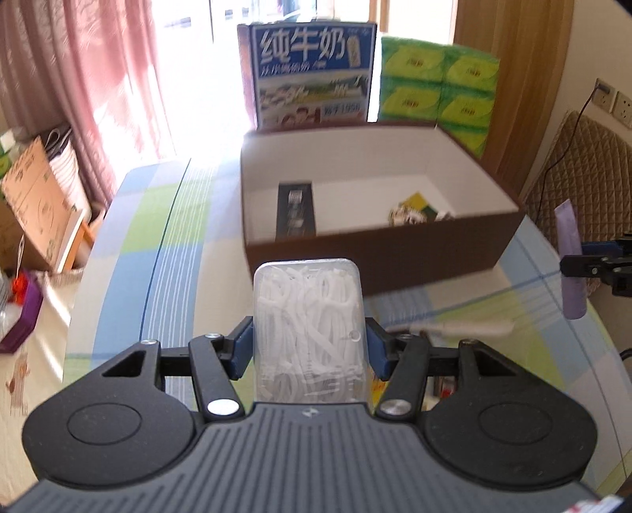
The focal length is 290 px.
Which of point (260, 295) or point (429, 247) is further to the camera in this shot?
point (429, 247)

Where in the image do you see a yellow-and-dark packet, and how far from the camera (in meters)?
(416, 205), 0.462 meters

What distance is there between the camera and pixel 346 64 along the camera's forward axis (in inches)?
16.91

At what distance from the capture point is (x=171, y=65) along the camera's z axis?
105.3cm

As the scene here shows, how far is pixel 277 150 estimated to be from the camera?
0.443 metres

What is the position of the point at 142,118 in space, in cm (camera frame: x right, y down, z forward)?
(-81.6, -64.5, 115.9)

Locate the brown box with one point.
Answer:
[395, 252]

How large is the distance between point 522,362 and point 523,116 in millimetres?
785

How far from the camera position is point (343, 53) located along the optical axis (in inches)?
16.19

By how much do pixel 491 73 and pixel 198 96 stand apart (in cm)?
123.7

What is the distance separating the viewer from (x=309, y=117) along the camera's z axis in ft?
1.573

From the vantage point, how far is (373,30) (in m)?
0.395

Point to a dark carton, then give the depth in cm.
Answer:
(296,210), 33.8 cm

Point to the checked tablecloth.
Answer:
(158,244)

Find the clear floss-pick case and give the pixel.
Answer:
(308, 327)

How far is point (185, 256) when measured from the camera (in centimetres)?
39.6

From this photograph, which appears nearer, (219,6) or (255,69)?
(255,69)

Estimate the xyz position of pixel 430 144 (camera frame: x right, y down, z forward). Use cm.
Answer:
(22.0, -19.6, 48.2)

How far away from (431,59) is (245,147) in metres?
0.395

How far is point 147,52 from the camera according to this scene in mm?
930

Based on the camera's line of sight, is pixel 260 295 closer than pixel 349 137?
Yes

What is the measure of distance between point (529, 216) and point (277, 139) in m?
0.891
